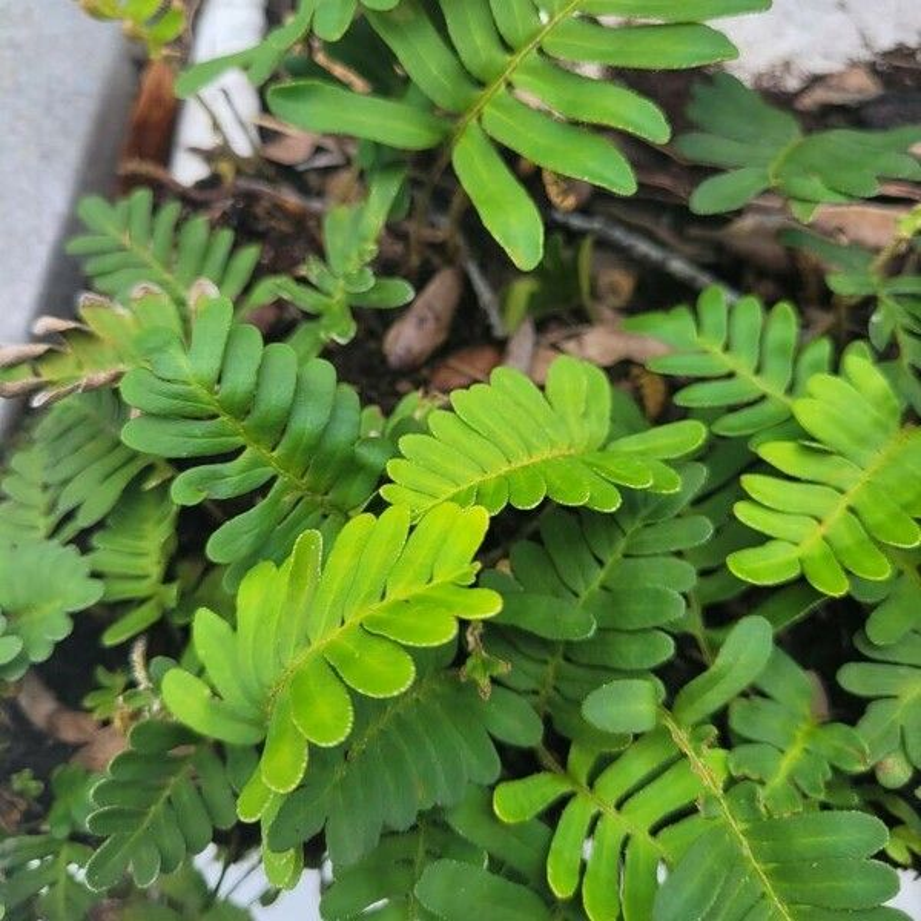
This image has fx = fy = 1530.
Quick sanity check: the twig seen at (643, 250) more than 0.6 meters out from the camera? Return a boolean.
false
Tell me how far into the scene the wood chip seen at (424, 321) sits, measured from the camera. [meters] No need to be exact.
0.39 meters
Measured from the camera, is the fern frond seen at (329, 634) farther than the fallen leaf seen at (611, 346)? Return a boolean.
false
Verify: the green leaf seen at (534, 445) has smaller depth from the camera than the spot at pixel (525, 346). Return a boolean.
true
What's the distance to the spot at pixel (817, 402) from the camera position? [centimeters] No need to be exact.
32 centimeters
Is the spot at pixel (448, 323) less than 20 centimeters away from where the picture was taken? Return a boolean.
false
